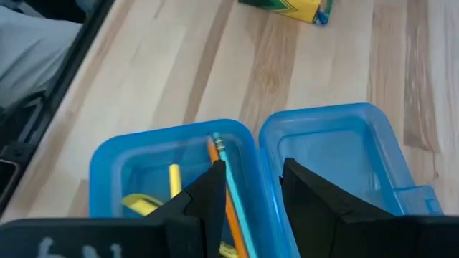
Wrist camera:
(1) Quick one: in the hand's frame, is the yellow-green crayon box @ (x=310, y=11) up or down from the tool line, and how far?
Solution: Up 9.2 cm.
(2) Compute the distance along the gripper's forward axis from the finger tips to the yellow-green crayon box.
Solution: Approx. 21.8 cm.
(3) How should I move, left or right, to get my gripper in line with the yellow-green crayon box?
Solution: Right.
